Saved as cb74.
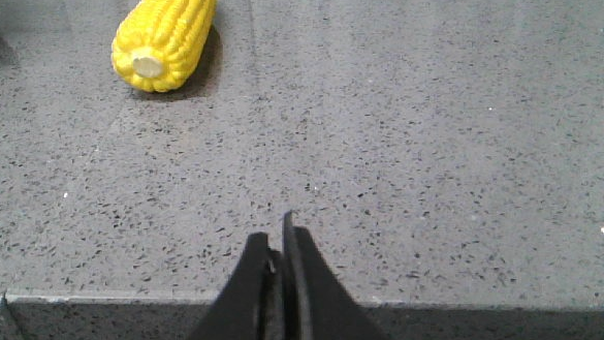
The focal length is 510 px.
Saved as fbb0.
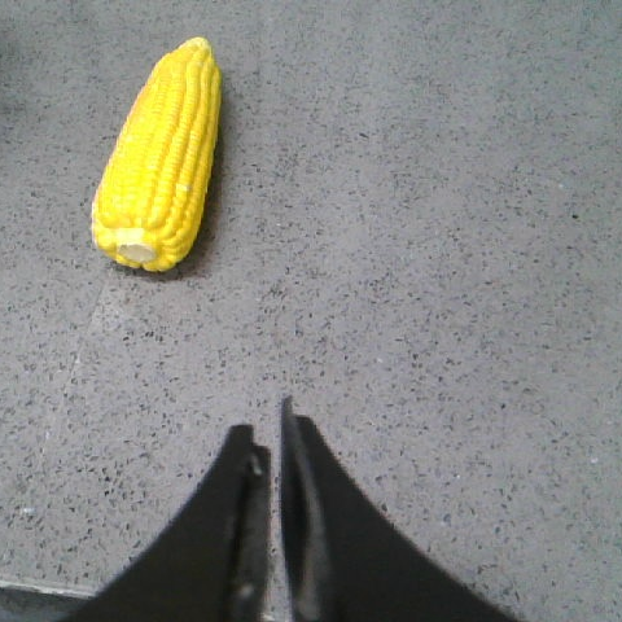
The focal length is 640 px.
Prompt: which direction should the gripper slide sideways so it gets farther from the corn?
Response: right

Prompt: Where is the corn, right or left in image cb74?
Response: left

